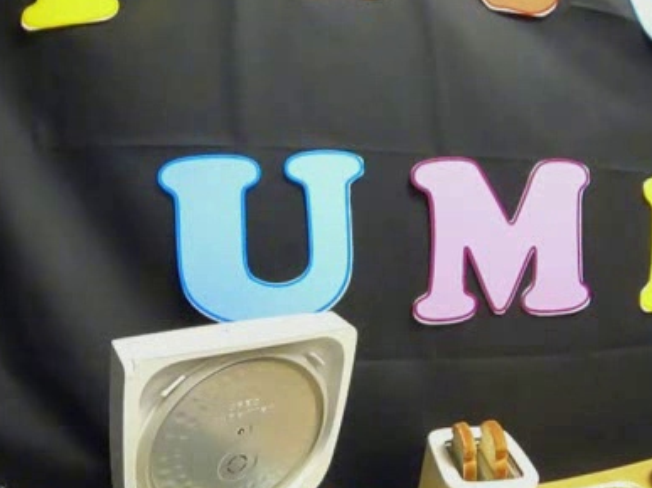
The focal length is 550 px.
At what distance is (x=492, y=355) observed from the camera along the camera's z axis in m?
0.89

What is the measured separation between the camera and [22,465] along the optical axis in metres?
0.74

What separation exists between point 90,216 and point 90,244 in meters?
0.05

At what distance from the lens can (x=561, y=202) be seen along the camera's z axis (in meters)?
0.91

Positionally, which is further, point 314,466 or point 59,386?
point 59,386

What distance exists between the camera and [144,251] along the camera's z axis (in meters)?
0.80

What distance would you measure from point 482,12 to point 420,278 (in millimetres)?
575

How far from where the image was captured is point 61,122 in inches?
30.68

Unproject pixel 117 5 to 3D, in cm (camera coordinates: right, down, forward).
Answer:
(-33.2, -47.6, 80.0)

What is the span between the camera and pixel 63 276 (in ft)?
2.52

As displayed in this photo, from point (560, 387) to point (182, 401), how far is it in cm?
75.3

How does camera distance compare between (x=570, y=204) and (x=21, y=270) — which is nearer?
(x=21, y=270)

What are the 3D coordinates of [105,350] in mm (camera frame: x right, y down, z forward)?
(-339, 193, 777)

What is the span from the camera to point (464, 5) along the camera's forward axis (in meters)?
0.91

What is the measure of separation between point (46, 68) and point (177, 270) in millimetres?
454

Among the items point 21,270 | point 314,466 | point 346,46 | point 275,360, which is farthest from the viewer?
point 346,46

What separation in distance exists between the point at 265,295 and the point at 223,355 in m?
0.41

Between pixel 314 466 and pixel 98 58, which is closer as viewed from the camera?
pixel 314 466

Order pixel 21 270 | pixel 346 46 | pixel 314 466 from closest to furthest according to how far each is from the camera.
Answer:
pixel 314 466, pixel 21 270, pixel 346 46

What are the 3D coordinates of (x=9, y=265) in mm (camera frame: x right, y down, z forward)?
(-499, 37, 750)

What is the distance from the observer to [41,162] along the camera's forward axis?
77.3cm

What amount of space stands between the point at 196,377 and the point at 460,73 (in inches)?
30.02

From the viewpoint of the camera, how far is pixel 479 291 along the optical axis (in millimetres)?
891
